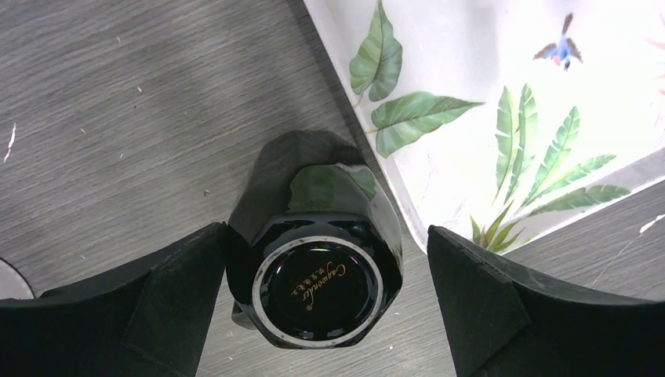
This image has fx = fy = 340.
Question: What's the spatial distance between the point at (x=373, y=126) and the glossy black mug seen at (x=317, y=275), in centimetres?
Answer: 11.7 centimetres.

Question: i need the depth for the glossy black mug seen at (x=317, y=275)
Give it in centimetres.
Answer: 11.7 centimetres.

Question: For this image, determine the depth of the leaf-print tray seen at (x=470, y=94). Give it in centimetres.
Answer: 20.8 centimetres.

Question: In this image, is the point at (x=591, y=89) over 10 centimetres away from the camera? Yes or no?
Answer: Yes.

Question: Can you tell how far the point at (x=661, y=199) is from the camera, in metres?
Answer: 0.254 metres.

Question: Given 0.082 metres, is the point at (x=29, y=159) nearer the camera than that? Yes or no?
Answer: No.

